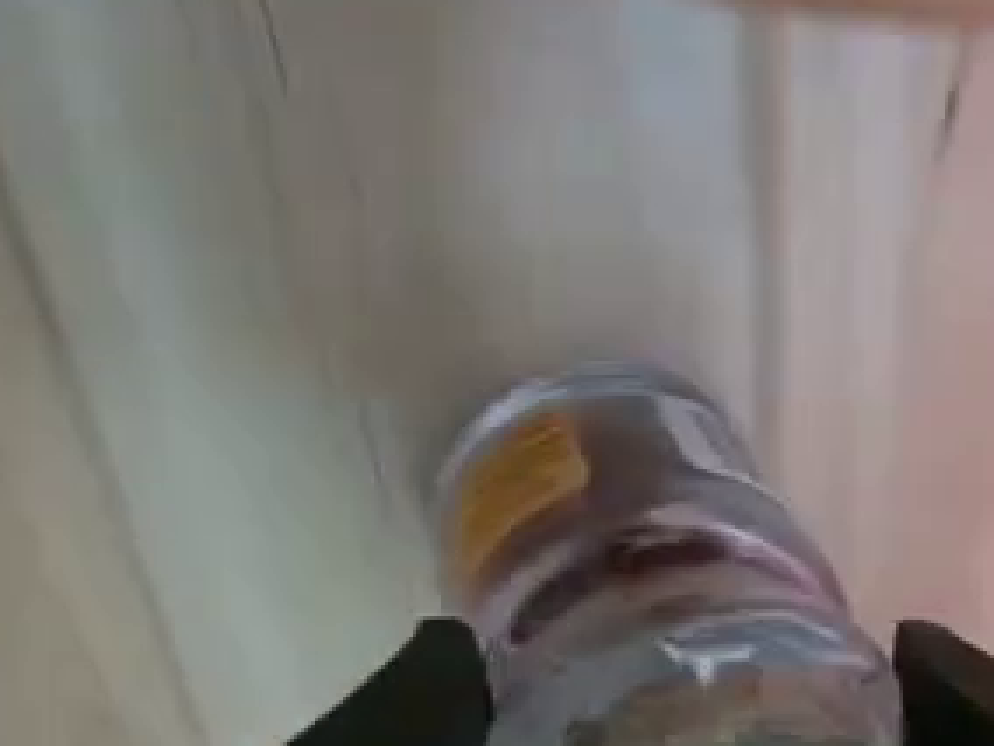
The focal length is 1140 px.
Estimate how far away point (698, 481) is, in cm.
11.5
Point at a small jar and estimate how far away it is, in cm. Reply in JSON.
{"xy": [694, 737], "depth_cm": 8.7}
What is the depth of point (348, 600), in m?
0.15
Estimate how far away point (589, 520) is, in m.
0.11
